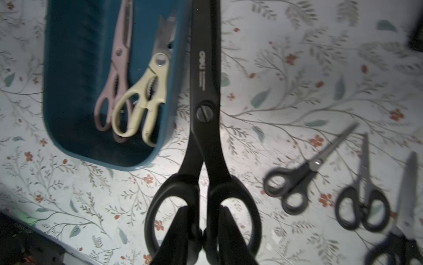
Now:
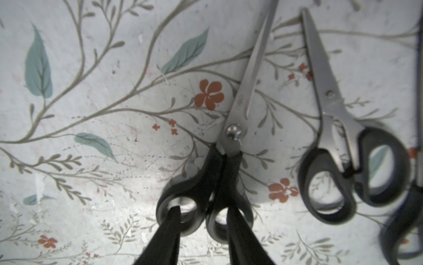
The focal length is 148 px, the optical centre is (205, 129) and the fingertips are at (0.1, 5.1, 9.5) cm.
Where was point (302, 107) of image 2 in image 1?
[351, 166]
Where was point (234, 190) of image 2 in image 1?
[306, 187]
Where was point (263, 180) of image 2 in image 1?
[320, 189]
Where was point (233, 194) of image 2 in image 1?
[305, 189]
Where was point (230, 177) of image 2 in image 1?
[307, 180]
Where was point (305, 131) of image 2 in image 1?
[348, 177]
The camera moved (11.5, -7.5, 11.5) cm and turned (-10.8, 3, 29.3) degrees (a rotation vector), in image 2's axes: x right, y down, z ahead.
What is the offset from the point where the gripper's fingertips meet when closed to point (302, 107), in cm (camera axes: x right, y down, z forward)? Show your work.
Match in image 1: (351, 166)
Lens distortion: small, but non-square pixels can throw off triangulation
Estimated depth ≈ 8.1 cm
Right of the camera = (x - centre x) · depth / focal length = (302 - 205) · 8.1 / 148 = 5.3 cm
Down from the camera = (y - centre y) · depth / focal length = (107 - 129) · 8.1 / 148 = -1.2 cm
From the fingertips = (right, down, depth) - fingertips = (5.3, -1.2, 8.1) - (0.1, 5.1, 9.5) = (5.2, -6.3, -1.4) cm
Between the fingers? no
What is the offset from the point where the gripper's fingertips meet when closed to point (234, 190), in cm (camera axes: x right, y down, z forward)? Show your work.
Match in image 1: (306, 187)
Lens distortion: small
With the camera's turn undone = (306, 187) rotated by (10.8, -3, -29.3) degrees = (301, 106)
Shift in y = 106 - 190 = -84 px
Pixels from centre = 106 - 129 = -23 px
Depth = (focal length · move down - pixels from centre · move ahead) / shift = (148 · (-7.5) - (-23) · 11.5) / (-84) = (-1110 - (-264.5)) / (-84) = -845.5 / (-84) = 10.1 cm
Right of the camera ≈ 2.0 cm
Down from the camera ≈ 3.9 cm
From the fingertips = (right, down, depth) - fingertips = (2.0, 3.9, 10.1) - (0.1, 5.1, 9.5) = (1.9, -1.2, 0.6) cm
Between the fingers? maybe
